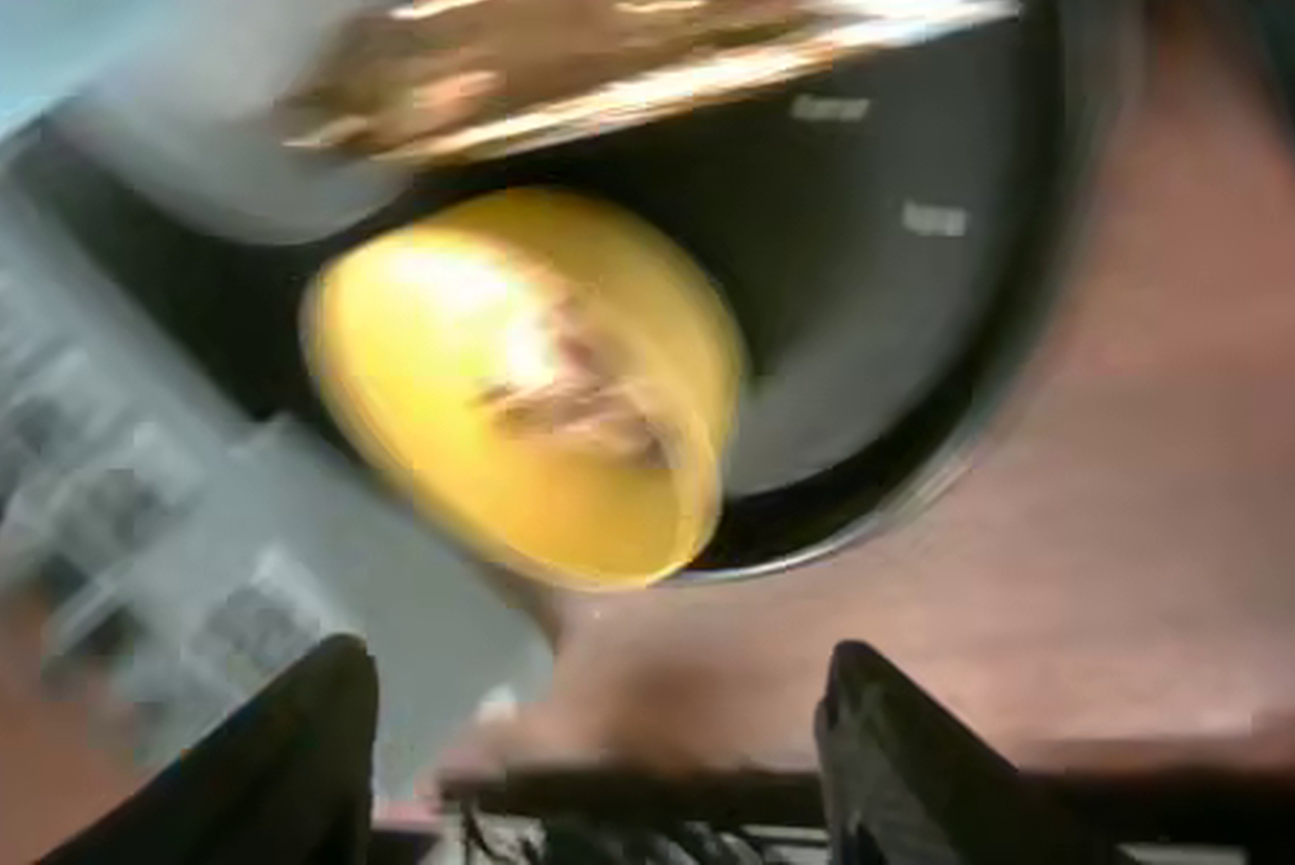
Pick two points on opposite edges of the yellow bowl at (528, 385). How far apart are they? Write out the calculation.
Actual span ≈ 11.2 cm
Edges: (399, 231), (708, 540)
Span in pixels = √((708 − 399)² + (540 − 231)²) = 437 px
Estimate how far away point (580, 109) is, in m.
0.200
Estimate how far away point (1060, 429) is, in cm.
22.4
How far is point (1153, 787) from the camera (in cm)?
28.6
